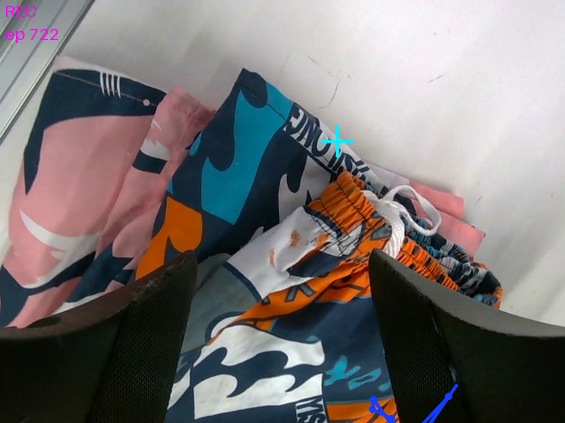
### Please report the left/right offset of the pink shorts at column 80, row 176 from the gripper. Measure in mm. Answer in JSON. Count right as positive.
{"right_mm": -110}

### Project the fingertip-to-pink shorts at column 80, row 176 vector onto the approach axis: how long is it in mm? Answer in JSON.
{"value_mm": 57}

